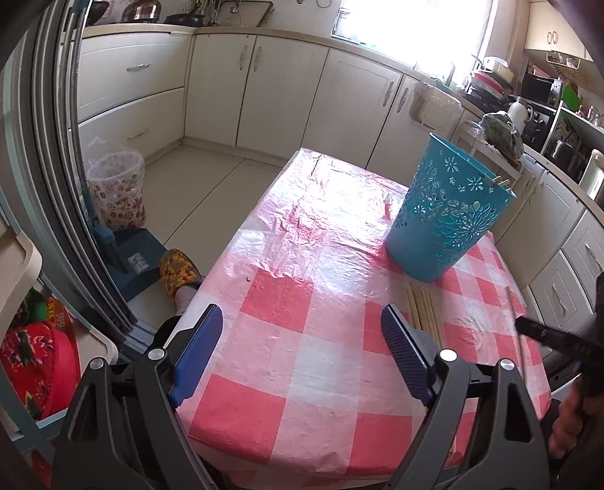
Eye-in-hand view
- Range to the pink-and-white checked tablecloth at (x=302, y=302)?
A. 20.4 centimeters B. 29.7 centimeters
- A. 20.4 centimeters
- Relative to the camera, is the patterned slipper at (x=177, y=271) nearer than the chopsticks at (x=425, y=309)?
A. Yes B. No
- B. No
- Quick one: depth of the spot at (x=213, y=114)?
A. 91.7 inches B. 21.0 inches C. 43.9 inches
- C. 43.9 inches
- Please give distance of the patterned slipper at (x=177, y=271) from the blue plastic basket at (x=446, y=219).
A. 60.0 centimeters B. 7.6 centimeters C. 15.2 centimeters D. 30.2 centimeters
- A. 60.0 centimeters
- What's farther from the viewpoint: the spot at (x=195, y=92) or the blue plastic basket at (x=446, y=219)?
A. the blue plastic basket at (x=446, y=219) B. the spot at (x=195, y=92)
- B. the spot at (x=195, y=92)
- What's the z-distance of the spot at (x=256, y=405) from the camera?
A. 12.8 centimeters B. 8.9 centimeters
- A. 12.8 centimeters
